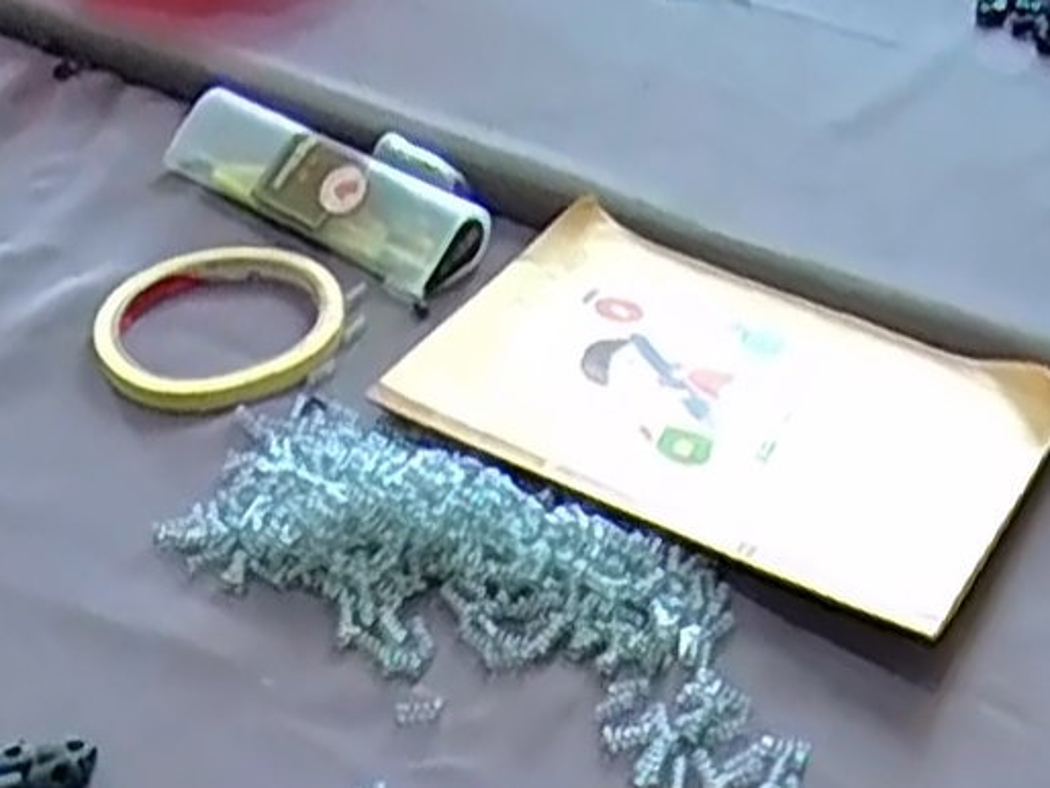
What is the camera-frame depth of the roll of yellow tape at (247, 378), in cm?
54.9
